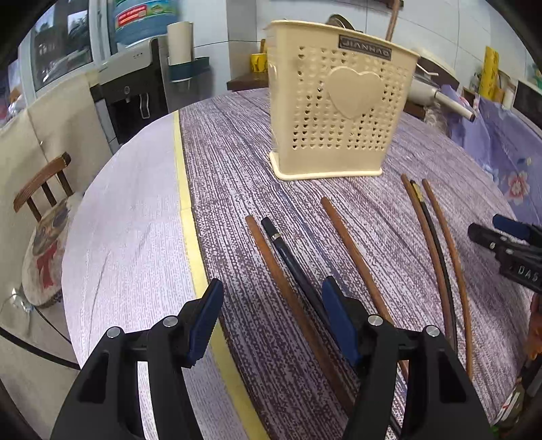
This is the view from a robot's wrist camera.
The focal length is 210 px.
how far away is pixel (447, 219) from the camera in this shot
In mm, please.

175 mm

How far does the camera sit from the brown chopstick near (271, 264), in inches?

5.8 in

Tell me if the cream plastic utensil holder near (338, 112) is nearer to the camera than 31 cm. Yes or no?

yes

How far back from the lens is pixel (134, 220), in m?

0.174 m

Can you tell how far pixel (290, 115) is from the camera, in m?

0.156 m

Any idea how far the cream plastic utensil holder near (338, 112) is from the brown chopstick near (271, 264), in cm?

14.2 cm

